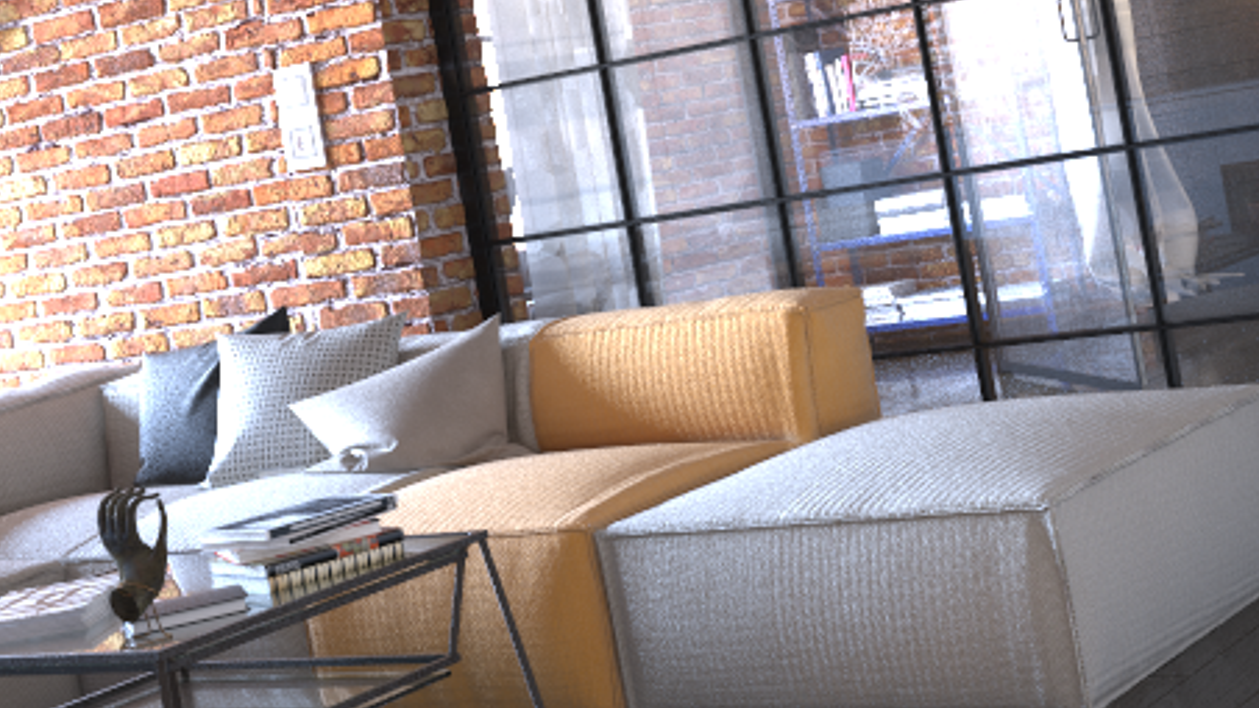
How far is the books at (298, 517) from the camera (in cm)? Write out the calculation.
Endpoints: (211, 545), (394, 496)
True size ≈ 30.6 cm
Size in pixels = √((394 - 211)² + (545 - 496)²) = 189 px
Focal length ≈ 2470 px
Depth = focal length × true size / size in pixels = 2470 × 30.6 / 189 = 399.9 cm
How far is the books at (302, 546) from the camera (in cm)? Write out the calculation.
Endpoints: (203, 551), (402, 532)
True size ≈ 32.3 cm
Size in pixels = √((402 - 203)² + (551 - 532)²) = 200 px
Depth = focal length × true size / size in pixels = 2470 × 32.3 / 200 = 398.9 cm
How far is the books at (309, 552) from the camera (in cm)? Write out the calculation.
Endpoints: (213, 578), (404, 535)
True size ≈ 31.6 cm
Size in pixels = √((404 - 213)² + (578 - 535)²) = 196 px
Depth = focal length × true size / size in pixels = 2470 × 31.6 / 196 = 398.2 cm
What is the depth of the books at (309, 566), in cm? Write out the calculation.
Endpoints: (213, 584), (406, 555)
True size ≈ 31.4 cm
Size in pixels = √((406 - 213)² + (584 - 555)²) = 195 px
Depth = focal length × true size / size in pixels = 2470 × 31.4 / 195 = 397.7 cm
